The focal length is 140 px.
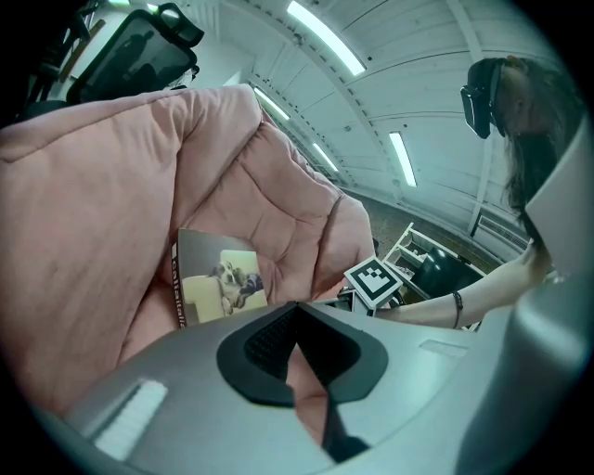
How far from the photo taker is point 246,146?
32.6 centimetres

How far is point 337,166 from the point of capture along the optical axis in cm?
460.5

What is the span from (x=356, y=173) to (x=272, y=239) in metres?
5.172

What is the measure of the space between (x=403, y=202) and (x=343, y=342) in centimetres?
494.6

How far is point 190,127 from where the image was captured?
0.512ft

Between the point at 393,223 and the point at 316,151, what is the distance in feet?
11.404

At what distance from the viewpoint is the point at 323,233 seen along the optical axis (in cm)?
50.2

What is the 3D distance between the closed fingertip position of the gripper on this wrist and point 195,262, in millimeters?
176

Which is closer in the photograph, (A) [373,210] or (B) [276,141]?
(B) [276,141]

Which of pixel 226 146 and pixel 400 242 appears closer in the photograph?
pixel 226 146

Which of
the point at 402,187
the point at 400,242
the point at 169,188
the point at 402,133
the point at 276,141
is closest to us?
the point at 169,188

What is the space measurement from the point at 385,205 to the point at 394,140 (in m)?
2.624

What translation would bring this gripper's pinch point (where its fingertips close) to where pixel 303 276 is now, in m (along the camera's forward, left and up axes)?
(0.291, -0.016, -0.068)

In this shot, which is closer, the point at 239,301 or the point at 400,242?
the point at 239,301

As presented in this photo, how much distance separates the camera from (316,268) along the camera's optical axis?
444 millimetres

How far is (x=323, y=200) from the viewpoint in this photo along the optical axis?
47.2 cm

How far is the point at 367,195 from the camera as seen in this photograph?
4575 mm

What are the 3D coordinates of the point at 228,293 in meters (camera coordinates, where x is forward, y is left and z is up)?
(0.215, 0.114, -0.099)

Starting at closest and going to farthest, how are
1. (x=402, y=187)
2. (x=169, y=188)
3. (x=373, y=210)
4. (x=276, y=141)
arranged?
(x=169, y=188) → (x=276, y=141) → (x=402, y=187) → (x=373, y=210)

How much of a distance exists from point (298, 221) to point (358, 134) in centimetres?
363.4

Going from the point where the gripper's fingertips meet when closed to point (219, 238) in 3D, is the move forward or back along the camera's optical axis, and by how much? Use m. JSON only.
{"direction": "forward", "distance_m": 0.134}

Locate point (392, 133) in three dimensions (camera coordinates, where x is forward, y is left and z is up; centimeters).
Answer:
(172.4, -158.1, 168.9)

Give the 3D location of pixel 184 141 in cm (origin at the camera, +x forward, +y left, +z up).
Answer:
(16.1, 17.7, 15.0)

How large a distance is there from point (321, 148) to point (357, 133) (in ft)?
5.210

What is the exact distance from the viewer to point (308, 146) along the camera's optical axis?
453.4cm

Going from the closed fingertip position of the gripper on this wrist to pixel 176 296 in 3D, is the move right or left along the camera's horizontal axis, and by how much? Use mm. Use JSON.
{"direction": "left", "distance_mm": 173}

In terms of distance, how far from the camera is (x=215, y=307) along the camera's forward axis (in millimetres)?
184
